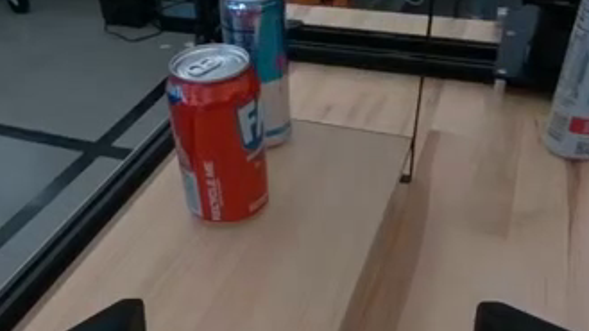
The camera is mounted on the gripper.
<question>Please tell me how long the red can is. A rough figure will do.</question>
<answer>~13 cm</answer>
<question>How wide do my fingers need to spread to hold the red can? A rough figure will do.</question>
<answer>~6 cm</answer>
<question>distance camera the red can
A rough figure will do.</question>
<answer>~37 cm</answer>
